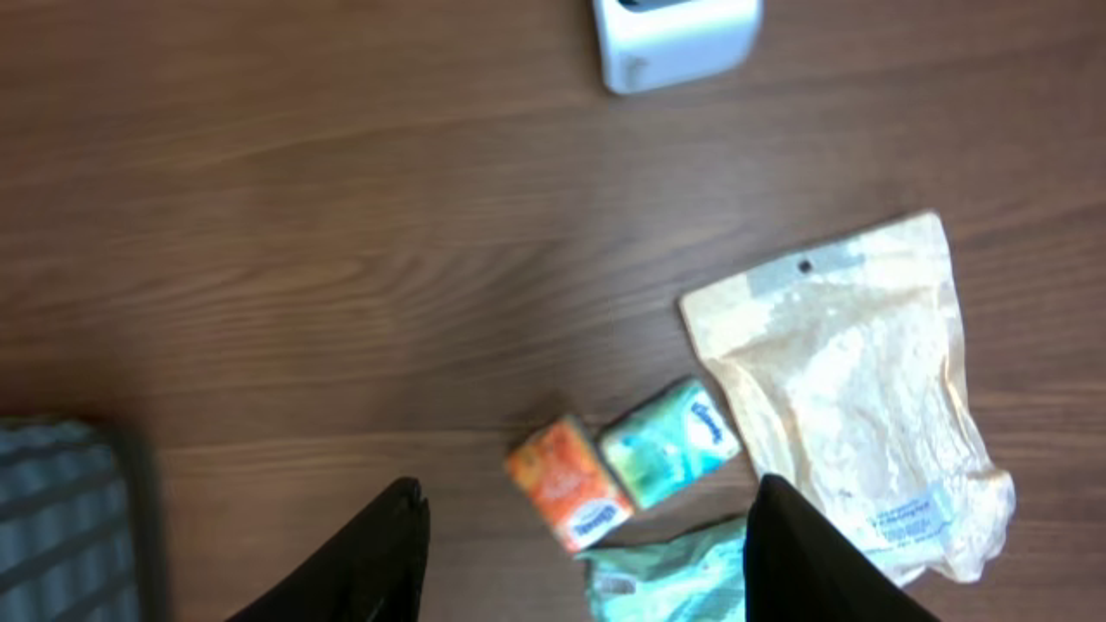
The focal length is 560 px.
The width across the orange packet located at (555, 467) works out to 1.9 inches.
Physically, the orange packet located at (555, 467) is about 3.1 inches in length.
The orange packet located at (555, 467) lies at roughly 13.8 inches from the camera.
